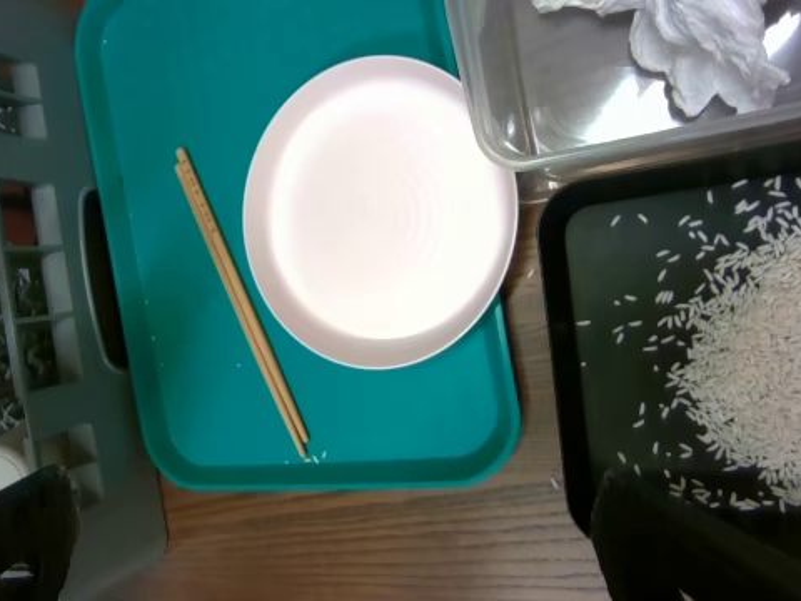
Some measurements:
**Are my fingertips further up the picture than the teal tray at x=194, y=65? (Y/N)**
N.

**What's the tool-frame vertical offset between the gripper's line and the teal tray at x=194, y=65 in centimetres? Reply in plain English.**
Roughly 6.2 centimetres up.

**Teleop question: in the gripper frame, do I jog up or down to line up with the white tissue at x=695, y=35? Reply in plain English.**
It's up.

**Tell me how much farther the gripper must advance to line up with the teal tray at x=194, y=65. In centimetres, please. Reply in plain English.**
That'd be 37.3 centimetres.

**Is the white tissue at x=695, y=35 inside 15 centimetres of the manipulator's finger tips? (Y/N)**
N

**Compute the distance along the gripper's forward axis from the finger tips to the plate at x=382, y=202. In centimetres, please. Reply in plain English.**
Close to 27.0 centimetres.

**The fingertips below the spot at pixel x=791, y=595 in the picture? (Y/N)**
N.

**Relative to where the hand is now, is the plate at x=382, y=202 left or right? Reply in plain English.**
It's right for the plate at x=382, y=202.

